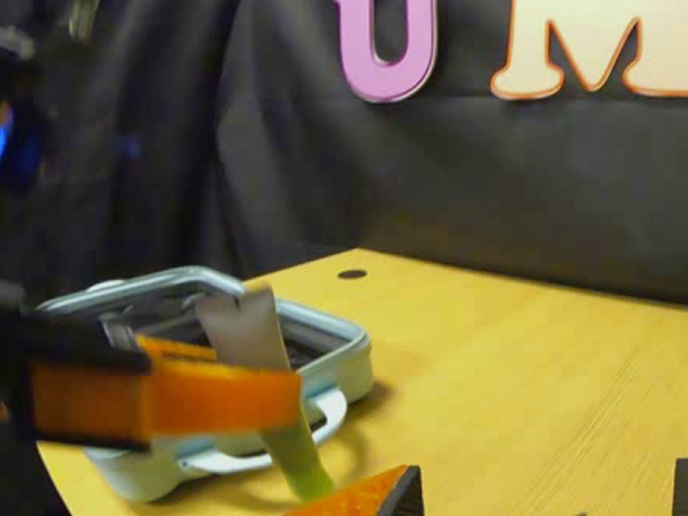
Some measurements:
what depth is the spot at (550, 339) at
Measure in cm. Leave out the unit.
59.0
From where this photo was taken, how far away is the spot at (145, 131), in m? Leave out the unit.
1.240
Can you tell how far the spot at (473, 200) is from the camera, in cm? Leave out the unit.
82.9
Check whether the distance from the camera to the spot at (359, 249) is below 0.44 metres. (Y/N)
N
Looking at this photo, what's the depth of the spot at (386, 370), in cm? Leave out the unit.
58.3
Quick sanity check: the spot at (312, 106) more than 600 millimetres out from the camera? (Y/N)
Y
